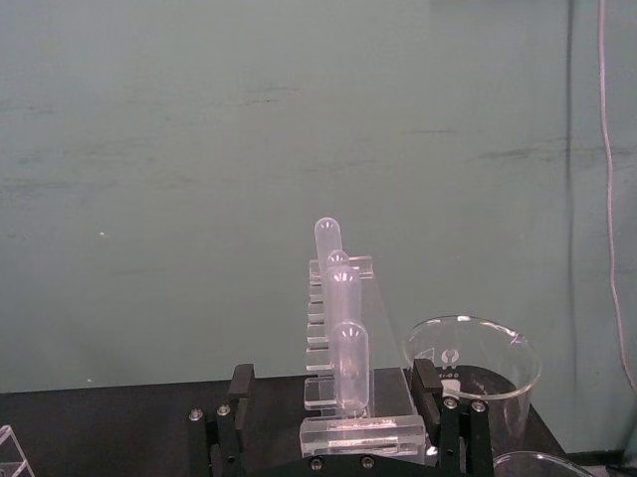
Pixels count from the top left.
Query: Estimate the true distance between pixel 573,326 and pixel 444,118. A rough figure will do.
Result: 57 cm
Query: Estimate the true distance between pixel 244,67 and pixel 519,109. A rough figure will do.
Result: 47 cm
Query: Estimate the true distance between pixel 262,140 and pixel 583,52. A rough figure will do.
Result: 55 cm
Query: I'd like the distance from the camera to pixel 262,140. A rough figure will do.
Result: 69 cm
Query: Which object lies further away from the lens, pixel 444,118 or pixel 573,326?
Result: pixel 573,326
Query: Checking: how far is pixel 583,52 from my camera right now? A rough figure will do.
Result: 64 cm
